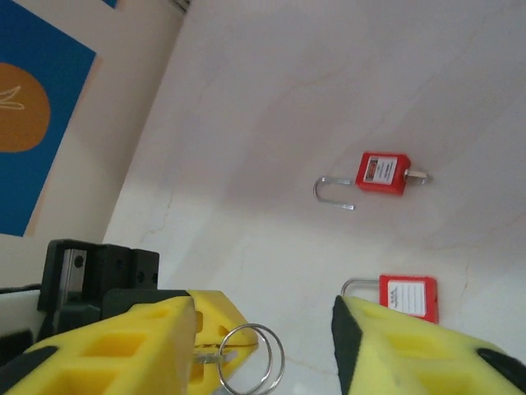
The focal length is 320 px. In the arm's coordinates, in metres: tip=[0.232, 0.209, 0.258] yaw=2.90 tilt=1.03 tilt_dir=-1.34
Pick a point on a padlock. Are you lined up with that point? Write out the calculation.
Padlock: pixel (412, 295)
Spot straight below the gripper: (439, 328)
Offset right in the picture ≈ -0.013 m
Offset up in the picture ≈ 0.026 m
Picture right, in the arm's axes = (cos(yaw), sin(yaw)) = (cos(2.90), sin(2.90)) = (-0.971, 0.239)
Picture up, in the arm's axes = (-sin(yaw), cos(yaw)) = (-0.239, -0.971)
Move = offset right × picture right + offset up × picture up = -0.013 × (-0.971, 0.239) + 0.026 × (-0.239, -0.971) = (0.006, -0.028) m
Goal = tip + move = (0.232, 0.209) + (0.006, -0.028) = (0.238, 0.181) m
Length of the move = √(0.006² + (-0.028)²) = 0.029 m
Lined up (within 0.02 m)? 0.029 ≥ 0.02, so no
